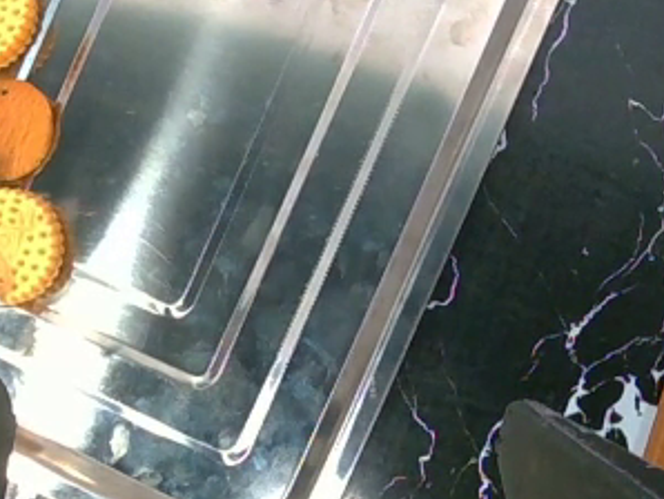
Compute the norm of the vector from the surface at [3, 179] to the surface at [540, 7].
Options: 22.5 cm | 44.0 cm | 86.2 cm | 11.5 cm

22.5 cm

Compute the norm of the vector from the surface at [157, 404] to the surface at [54, 241].
Options: 7.8 cm | 4.0 cm

7.8 cm

Compute the norm of the vector from the surface at [397, 132] to the surface at [208, 79].
Options: 8.0 cm | 5.4 cm | 17.8 cm | 12.0 cm

8.0 cm

I'd like the distance from the camera to the surface at [562, 186].
Options: 14.5 cm | 34.3 cm | 22.3 cm | 9.5 cm

34.3 cm

Estimate depth: the surface at [3, 179].
Options: 69.5 cm | 35.6 cm | 264.4 cm | 135.6 cm

35.6 cm

Estimate the camera's range to the surface at [54, 241].
Options: 34.5 cm | 18.2 cm

34.5 cm

Give me the depth of the surface at [157, 404].
Options: 34.5 cm | 17.0 cm

34.5 cm

For this image, determine the depth of the surface at [208, 79].
Options: 5.4 cm | 19.1 cm | 10.1 cm | 35.9 cm

35.9 cm

